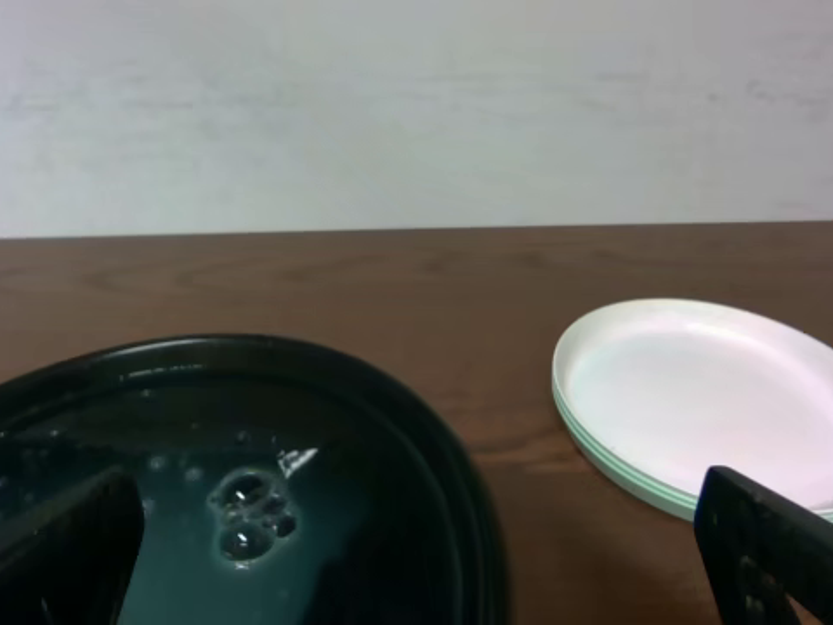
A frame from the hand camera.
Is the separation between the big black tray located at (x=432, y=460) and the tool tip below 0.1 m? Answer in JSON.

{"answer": false}

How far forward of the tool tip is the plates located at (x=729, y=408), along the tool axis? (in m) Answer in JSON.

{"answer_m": 0.220}

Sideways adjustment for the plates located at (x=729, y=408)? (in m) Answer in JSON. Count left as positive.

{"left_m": -0.197}

